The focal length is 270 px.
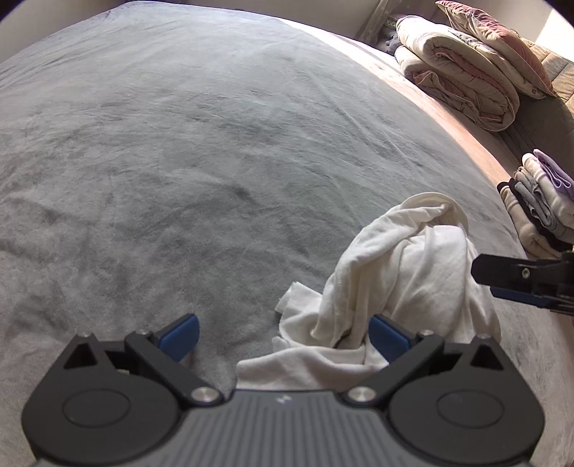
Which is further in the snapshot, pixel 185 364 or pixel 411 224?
pixel 411 224

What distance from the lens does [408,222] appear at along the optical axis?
21.9cm

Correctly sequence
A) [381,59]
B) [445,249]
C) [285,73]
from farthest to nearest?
[381,59] > [285,73] > [445,249]

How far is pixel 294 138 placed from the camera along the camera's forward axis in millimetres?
299

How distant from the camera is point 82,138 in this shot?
0.21m

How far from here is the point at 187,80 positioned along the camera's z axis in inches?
12.92

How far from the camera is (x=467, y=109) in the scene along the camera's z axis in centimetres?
73.8

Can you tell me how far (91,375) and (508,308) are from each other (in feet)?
1.31

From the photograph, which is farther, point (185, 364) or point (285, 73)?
point (285, 73)

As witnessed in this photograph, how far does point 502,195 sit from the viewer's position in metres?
0.43

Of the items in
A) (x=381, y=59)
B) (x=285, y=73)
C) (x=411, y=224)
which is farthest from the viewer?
(x=381, y=59)

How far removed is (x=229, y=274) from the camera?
182 mm

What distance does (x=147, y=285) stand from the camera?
16.0 cm

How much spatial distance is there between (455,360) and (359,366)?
0.252 feet

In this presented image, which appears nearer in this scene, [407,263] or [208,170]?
[407,263]

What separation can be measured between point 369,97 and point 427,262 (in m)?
0.47

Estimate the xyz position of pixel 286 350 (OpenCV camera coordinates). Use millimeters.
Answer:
(2, 57, 148)

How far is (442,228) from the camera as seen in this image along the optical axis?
0.19 metres

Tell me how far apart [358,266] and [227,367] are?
0.10 m

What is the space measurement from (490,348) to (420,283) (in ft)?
0.32

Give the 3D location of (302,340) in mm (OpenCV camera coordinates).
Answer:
(13, 56, 164)

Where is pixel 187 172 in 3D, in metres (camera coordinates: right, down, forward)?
(-0.086, -0.072, 0.224)

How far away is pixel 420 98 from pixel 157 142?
0.76m
